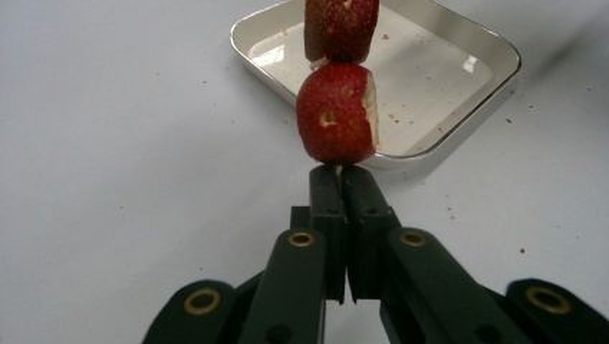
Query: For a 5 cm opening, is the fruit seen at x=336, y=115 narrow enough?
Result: yes
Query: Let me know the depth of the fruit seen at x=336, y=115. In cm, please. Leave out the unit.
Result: 8.7
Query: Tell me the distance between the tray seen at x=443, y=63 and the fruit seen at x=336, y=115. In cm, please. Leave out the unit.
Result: 17.0
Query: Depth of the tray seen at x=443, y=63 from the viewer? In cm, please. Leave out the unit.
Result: 21.8
